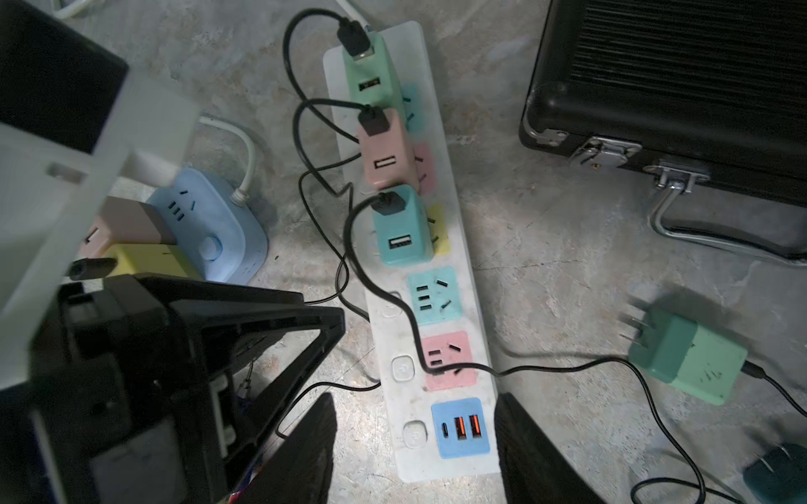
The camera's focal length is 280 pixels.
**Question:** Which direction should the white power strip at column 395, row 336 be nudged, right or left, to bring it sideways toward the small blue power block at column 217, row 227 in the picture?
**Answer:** left

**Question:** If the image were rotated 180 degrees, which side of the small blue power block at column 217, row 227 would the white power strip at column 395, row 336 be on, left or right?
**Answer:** left

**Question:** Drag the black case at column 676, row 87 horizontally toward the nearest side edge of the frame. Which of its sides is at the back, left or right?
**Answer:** left

